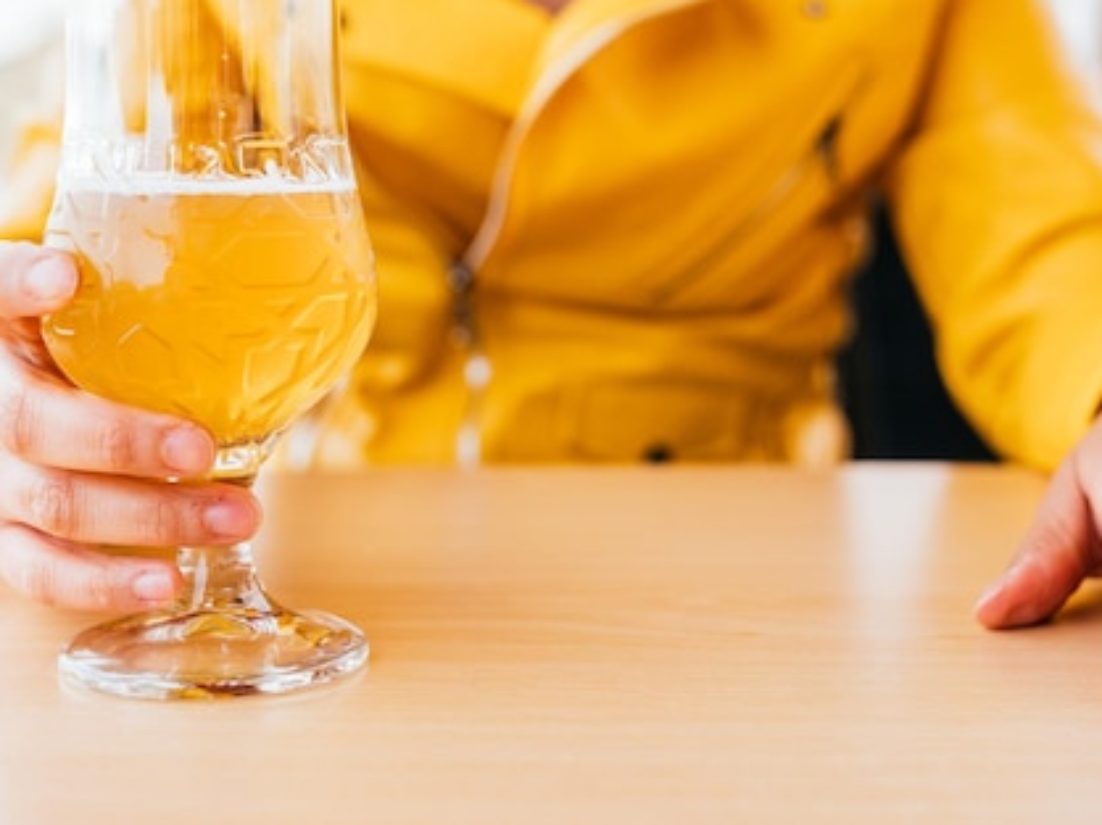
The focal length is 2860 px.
- the glass base located at (214, 652) real-world length: 3 in
- range to the glass base located at (214, 652): 27 in
